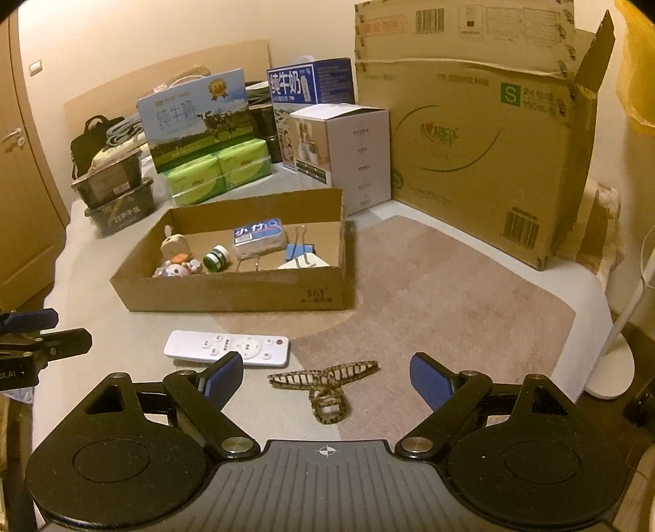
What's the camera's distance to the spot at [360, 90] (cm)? about 48.5 cm
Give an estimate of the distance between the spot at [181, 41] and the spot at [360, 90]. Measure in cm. about 155.9 cm
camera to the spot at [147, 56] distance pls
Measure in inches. about 44.9 in
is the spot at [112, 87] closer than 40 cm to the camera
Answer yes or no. no
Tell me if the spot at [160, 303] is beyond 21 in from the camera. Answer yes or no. no
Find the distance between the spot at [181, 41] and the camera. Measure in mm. about 1204 mm
